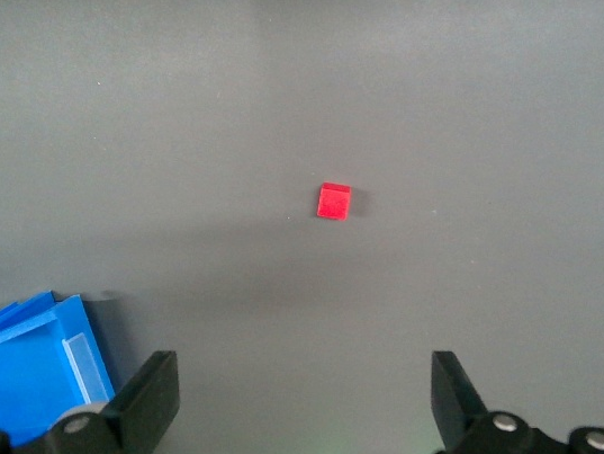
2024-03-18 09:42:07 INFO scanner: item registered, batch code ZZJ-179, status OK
Q: From this vantage point, how far off is the red cube near (333, 201)?
A: 53.3 centimetres
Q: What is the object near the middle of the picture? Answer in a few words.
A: A small red cube
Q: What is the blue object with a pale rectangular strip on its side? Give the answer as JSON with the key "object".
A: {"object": "bin"}
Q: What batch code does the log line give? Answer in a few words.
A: ZZJ-179
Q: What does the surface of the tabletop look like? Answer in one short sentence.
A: It is plain grey with a few tiny light specks.
